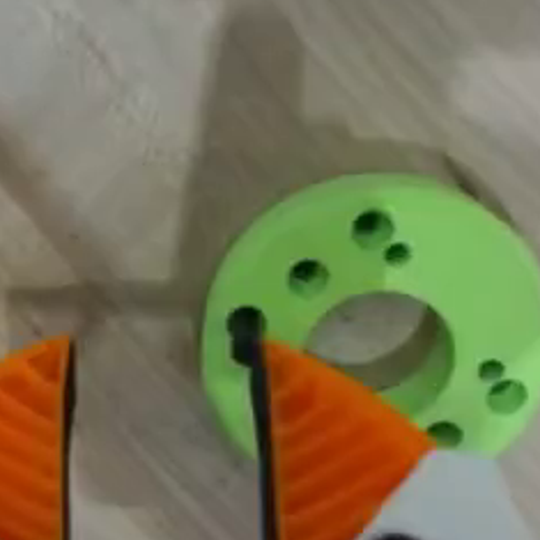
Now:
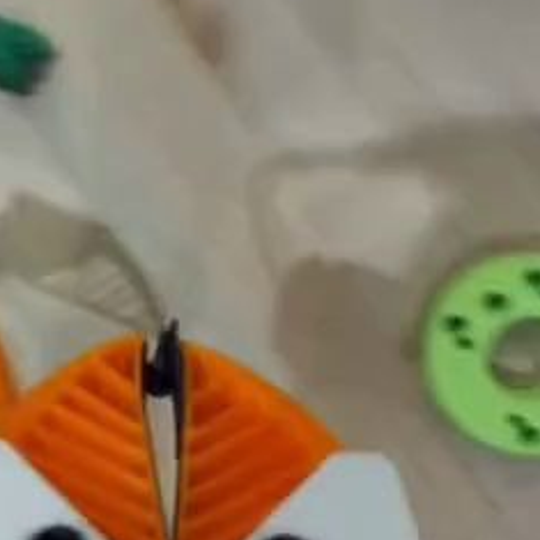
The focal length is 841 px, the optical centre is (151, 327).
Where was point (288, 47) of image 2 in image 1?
out of view
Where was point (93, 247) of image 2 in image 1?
out of view
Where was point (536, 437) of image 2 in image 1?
hidden
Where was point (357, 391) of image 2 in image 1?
[115, 427]
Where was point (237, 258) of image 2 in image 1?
out of view
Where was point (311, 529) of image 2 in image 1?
on the gripper
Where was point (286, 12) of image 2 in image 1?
out of view
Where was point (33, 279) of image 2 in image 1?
out of view
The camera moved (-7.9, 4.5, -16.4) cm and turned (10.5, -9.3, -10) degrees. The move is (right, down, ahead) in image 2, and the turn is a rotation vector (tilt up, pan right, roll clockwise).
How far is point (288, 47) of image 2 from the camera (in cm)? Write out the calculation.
Match in image 1: out of view, so can't triangulate
Depth by eye ≈ 38.3 cm
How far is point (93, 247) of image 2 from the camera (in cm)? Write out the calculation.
Match in image 1: out of view, so can't triangulate
Depth by eye ≈ 42.7 cm
